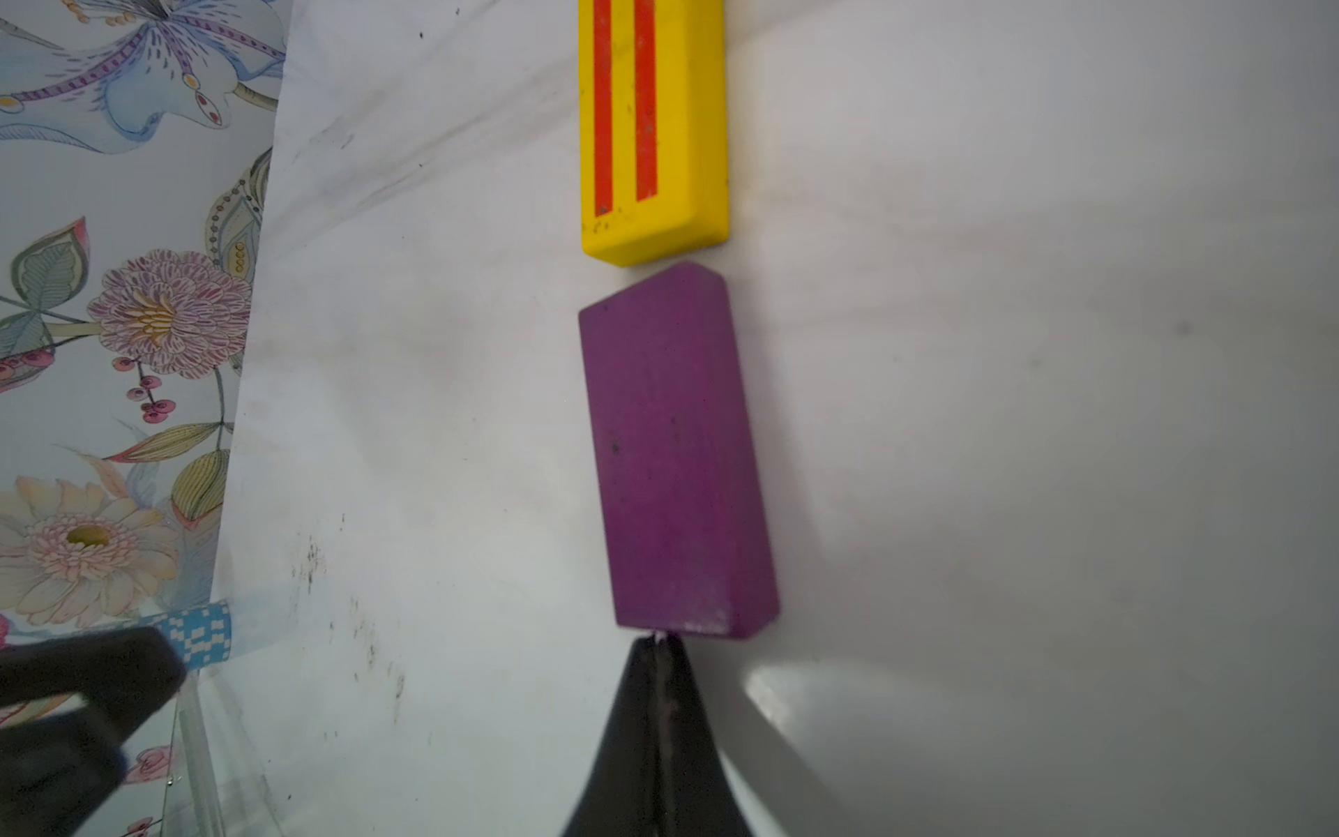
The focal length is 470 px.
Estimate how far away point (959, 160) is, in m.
0.07
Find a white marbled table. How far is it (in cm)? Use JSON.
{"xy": [1015, 434], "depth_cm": 6.3}
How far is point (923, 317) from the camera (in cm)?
7.0
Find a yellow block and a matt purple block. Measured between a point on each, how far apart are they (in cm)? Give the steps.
Yellow block: at (653, 123), depth ≈ 8.5 cm
Matt purple block: at (677, 448), depth ≈ 7.8 cm
Gap across the image ≈ 5.5 cm
Depth gap = 8.5 - 7.8 = 0.7 cm
Total distance = √(gap across the image² + depth gap²) = √(5.5² + 0.7²) = 5.5 cm
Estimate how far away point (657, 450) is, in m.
0.08
